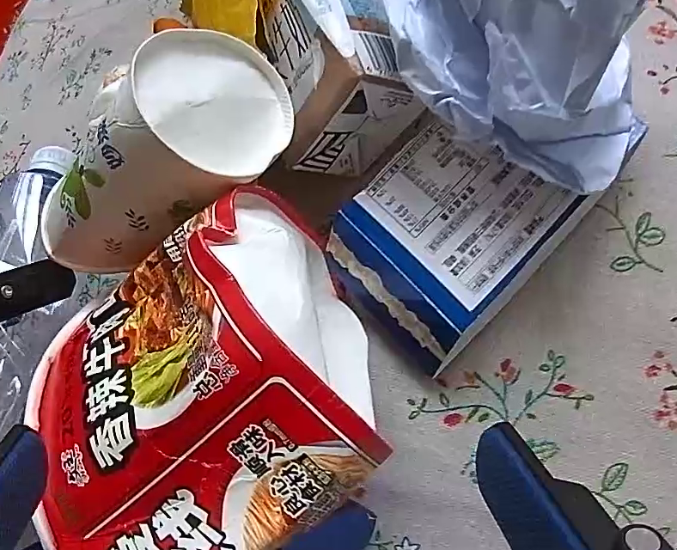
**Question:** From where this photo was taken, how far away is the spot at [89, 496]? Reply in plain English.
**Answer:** Maybe 4.3 inches.

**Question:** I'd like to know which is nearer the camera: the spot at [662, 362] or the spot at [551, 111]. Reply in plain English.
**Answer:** The nearer one is the spot at [551, 111].

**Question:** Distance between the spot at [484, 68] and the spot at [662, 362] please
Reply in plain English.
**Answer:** They're about 4.0 inches apart.

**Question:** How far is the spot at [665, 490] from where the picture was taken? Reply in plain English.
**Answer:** 5.1 inches.

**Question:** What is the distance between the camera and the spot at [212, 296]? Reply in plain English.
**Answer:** It's about 4.5 inches away.

